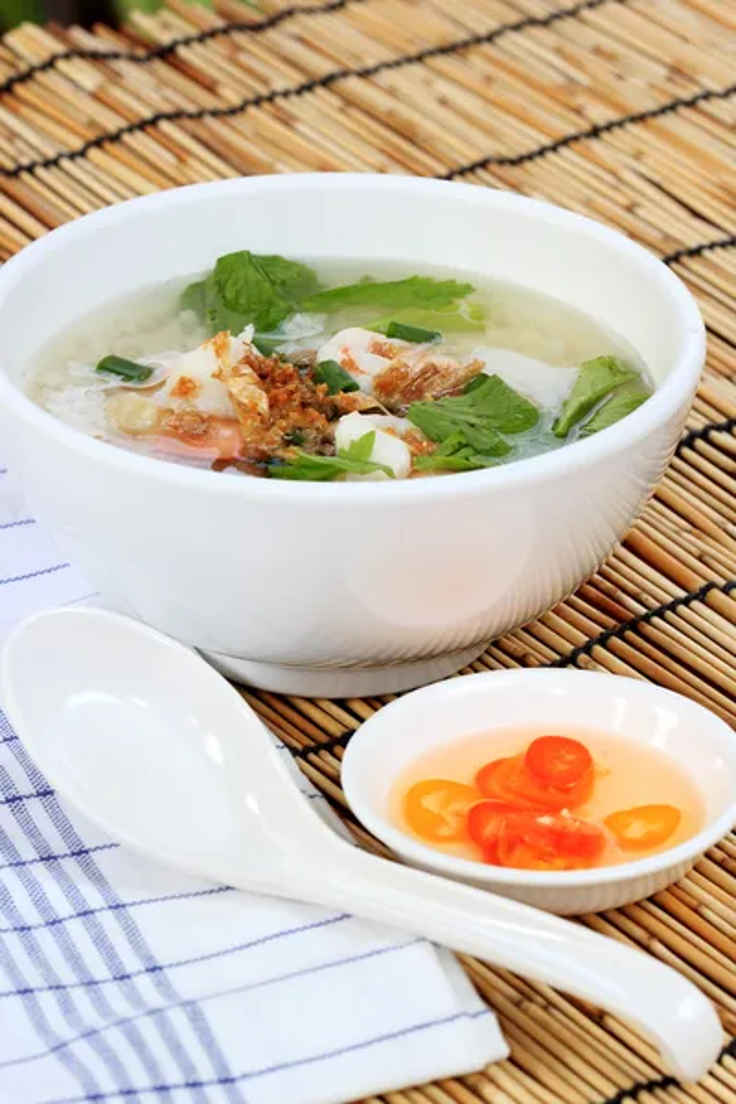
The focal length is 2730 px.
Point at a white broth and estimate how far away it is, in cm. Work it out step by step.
Pixel: (337, 374)
Edges: (34, 368), (646, 374)
Size in the image = √((646 − 34)² + (374 − 368)²) = 612 px
Real size ≈ 13.1 cm
Distance = focal length × real size / size in the image = 2730 × 13.1 / 612 = 58.4 cm
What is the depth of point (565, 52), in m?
0.822
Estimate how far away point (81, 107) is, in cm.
77.7
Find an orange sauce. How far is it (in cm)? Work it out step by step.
Pixel: (606, 799)
Edges: (400, 777), (698, 795)
Size in the image = √((698 − 400)² + (795 − 777)²) = 299 px
Real size ≈ 5.7 cm
Distance = focal length × real size / size in the image = 2730 × 5.7 / 299 = 52.0 cm
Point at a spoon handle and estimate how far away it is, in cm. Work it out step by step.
Pixel: (534, 950)
Edges: (332, 865), (722, 1035)
Size in the image = √((722 − 332)² + (1035 − 865)²) = 425 px
Real size ≈ 7.4 cm
Distance = focal length × real size / size in the image = 2730 × 7.4 / 425 = 47.5 cm
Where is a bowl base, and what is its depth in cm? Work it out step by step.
Pixel: (343, 678)
Edges: (221, 674), (483, 652)
Size in the image = √((483 − 221)² + (674 − 652)²) = 263 px
Real size ≈ 5.4 cm
Distance = focal length × real size / size in the image = 2730 × 5.4 / 263 = 56.1 cm
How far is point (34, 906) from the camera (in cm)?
50.6
